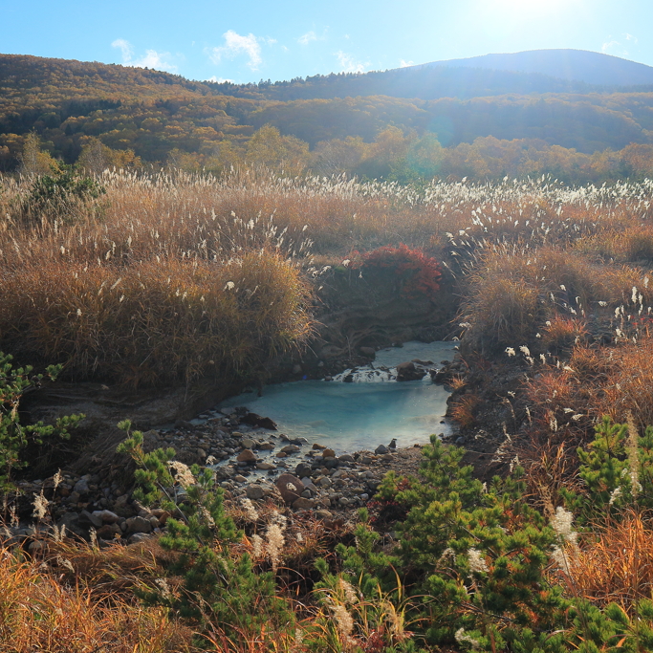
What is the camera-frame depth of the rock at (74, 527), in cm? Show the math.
Opposite edges: (58, 521), (90, 539)
Physical span parallel to the image plane ≈ 28.2 cm
Span in pixels = √((90 - 58)² + (539 - 521)²) = 37 px
Focal length ≈ 510 px
Distance = focal length × physical span / span in pixels = 510 × 28.2 / 37 = 388.7 cm
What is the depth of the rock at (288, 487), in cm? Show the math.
Opposite edges: (279, 475), (300, 495)
Physical span parallel to the image plane ≈ 24.8 cm
Span in pixels = √((300 - 279)² + (495 - 475)²) = 29 px
Distance = focal length × physical span / span in pixels = 510 × 24.8 / 29 = 436.1 cm
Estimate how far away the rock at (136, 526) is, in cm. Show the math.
Opposite edges: (123, 524), (152, 523)
Physical span parallel to the image plane ≈ 21.9 cm
Span in pixels = √((152 - 123)² + (524 - 523)²) = 29 px
Distance = focal length × physical span / span in pixels = 510 × 21.9 / 29 = 385.1 cm
